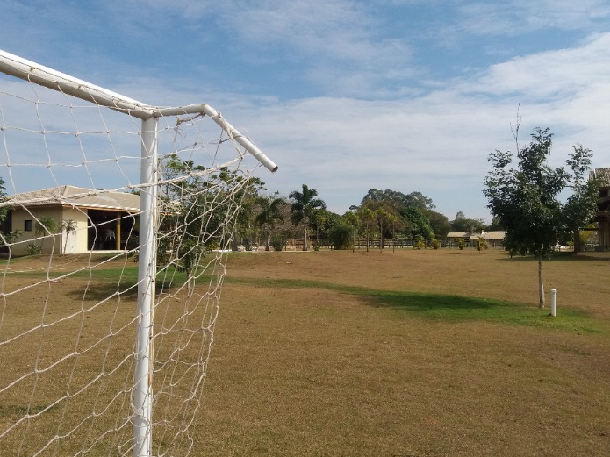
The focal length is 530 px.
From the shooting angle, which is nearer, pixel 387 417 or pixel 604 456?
pixel 604 456

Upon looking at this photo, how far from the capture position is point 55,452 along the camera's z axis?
4190 mm

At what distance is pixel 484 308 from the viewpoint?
43.1 ft

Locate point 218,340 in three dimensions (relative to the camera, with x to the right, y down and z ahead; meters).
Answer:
(-1.45, 1.89, 8.82)

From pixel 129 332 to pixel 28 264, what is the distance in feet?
9.89

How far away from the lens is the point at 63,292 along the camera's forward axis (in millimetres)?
15136

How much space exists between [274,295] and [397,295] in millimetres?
3672

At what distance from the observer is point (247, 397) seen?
5860mm

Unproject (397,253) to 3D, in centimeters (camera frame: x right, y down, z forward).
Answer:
(741, 206, 4232)

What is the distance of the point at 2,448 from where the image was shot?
4.26 m

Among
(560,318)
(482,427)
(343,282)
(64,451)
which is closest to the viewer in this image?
(64,451)

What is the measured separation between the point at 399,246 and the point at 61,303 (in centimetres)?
5373

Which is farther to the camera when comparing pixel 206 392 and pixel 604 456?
pixel 206 392

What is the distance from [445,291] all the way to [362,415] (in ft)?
40.2

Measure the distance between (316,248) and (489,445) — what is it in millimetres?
37796

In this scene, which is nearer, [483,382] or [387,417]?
[387,417]

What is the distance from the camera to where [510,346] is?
871 centimetres

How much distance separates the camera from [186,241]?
1133cm

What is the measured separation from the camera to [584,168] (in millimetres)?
13371

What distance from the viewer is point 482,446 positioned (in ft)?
15.3

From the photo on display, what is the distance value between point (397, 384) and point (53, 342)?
5.62 m

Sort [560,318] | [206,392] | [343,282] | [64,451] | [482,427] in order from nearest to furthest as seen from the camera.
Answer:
1. [64,451]
2. [482,427]
3. [206,392]
4. [560,318]
5. [343,282]

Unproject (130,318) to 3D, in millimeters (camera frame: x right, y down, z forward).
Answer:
(-3619, 1875, 10849)
